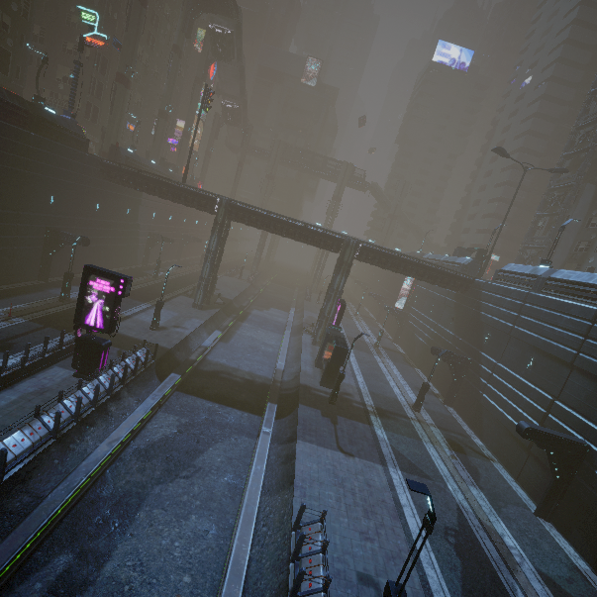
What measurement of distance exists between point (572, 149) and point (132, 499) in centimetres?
5770

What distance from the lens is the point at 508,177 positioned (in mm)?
57841

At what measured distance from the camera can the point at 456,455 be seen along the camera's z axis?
21.4m

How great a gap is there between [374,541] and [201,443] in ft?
30.5

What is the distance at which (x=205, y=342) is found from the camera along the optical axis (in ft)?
90.0

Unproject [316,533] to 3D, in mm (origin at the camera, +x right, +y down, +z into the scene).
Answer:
(642, 8569, 11654)

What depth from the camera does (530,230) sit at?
43.9 m

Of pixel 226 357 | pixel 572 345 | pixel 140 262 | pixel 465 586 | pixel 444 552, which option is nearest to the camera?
pixel 465 586

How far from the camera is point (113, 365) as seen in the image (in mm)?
17273

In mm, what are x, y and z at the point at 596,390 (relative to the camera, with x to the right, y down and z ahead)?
(16300, 5031, 17476)

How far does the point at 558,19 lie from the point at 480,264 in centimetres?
5744

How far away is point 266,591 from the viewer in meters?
10.6

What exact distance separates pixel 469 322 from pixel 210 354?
24.7 meters

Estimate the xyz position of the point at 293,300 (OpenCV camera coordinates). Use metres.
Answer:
(-0.93, 0.32, 56.50)

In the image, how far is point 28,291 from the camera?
25.3m

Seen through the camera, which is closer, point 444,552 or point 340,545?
point 340,545

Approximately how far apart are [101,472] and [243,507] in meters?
6.01

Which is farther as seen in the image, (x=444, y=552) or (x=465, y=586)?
(x=444, y=552)

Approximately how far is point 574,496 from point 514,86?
7954cm

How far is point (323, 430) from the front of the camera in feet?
63.6

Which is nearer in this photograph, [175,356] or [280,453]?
[280,453]

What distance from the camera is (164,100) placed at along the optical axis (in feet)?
153

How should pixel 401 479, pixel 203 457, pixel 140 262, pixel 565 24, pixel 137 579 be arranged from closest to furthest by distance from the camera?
1. pixel 137 579
2. pixel 203 457
3. pixel 401 479
4. pixel 140 262
5. pixel 565 24
